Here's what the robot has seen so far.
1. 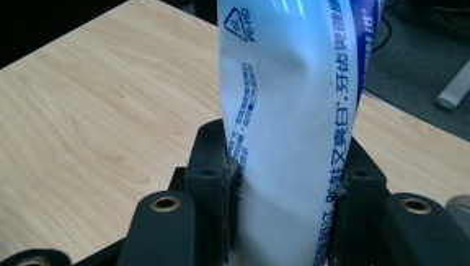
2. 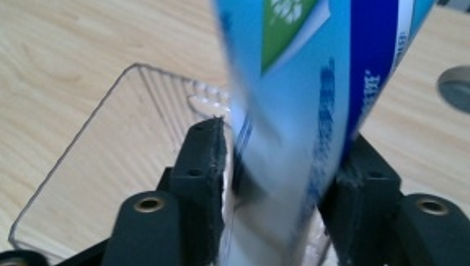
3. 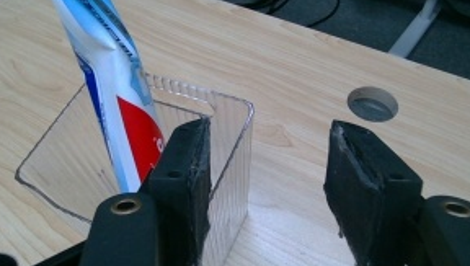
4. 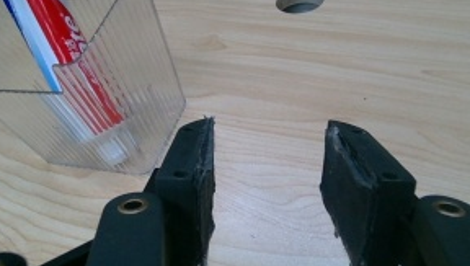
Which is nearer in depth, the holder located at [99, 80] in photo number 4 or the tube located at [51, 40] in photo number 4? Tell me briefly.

It's the holder.

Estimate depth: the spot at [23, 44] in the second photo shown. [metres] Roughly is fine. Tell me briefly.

Looks like 0.37 m.

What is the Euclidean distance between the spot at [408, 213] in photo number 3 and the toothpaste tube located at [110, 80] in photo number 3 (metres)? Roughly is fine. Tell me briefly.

Approximately 0.17 m.

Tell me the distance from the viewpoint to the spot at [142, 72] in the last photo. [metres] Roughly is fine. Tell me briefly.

Roughly 0.23 m.

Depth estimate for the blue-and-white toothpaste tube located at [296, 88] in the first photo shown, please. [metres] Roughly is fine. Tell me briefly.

The depth is 0.07 m.

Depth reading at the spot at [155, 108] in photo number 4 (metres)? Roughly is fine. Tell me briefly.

Looks like 0.25 m.

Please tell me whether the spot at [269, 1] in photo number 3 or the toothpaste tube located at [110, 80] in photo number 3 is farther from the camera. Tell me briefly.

The spot at [269, 1] in photo number 3 is farther.

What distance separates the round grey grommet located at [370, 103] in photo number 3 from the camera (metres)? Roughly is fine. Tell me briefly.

About 0.36 m from the camera.

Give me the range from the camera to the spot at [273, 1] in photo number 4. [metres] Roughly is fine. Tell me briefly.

0.38 m, roughly.

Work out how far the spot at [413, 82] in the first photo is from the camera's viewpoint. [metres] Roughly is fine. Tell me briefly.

Estimated at 1.34 m.

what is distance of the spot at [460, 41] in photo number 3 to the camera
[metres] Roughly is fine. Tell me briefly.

Somewhere near 1.41 m.

